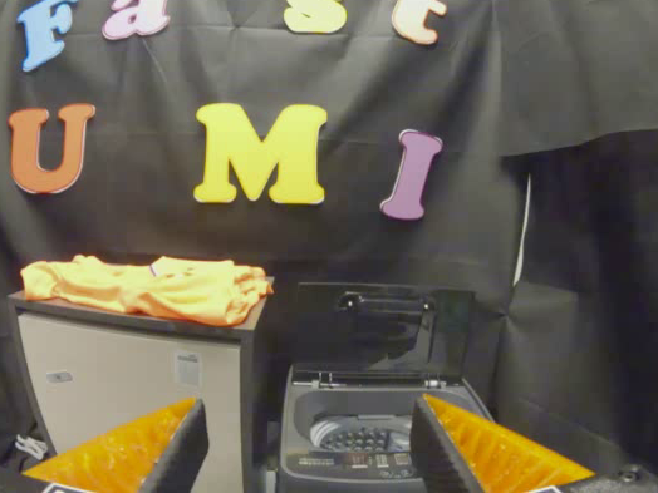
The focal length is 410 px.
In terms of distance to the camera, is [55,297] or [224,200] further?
[224,200]

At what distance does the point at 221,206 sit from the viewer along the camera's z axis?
107.1 cm

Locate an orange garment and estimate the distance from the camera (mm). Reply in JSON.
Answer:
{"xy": [151, 287], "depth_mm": 516}

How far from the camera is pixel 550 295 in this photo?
1.00m

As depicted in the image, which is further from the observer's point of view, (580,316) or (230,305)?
(580,316)

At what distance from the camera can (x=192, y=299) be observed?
52.0 centimetres

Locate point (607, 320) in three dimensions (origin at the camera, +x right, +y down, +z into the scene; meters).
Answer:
(0.681, 0.206, 0.799)

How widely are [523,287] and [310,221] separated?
0.67m

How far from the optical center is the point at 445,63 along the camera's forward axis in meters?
1.07

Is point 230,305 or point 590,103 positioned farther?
point 590,103

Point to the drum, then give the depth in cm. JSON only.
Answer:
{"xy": [364, 439], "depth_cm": 72.4}

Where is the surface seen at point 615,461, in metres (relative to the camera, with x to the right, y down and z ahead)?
(0.715, 0.606, 0.654)

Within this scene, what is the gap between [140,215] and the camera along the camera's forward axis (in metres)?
1.04

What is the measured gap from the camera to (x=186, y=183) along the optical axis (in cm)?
104.4

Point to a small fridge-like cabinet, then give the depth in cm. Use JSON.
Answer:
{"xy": [132, 393], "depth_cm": 50.1}

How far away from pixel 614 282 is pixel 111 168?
135.7cm

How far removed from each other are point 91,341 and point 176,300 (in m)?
0.15

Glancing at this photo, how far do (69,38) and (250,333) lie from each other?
1.20 m

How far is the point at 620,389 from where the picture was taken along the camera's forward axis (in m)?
0.72

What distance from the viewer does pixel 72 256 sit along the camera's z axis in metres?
1.03
